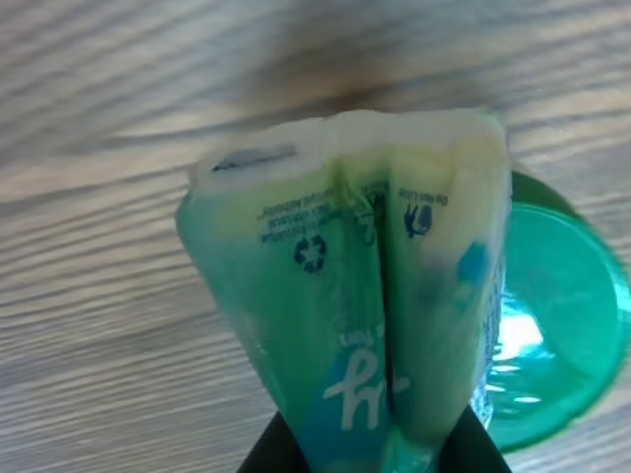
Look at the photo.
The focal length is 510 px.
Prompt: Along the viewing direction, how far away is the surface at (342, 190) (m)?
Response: About 0.066 m.

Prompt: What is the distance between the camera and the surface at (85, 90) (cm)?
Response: About 17.3 cm.

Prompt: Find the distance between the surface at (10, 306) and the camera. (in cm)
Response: About 20.8 cm.

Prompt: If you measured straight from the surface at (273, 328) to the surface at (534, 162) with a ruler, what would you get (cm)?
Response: About 14.1 cm.

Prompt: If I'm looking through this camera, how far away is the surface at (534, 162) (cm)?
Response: About 17.2 cm.

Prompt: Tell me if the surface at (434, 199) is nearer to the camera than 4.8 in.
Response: Yes.

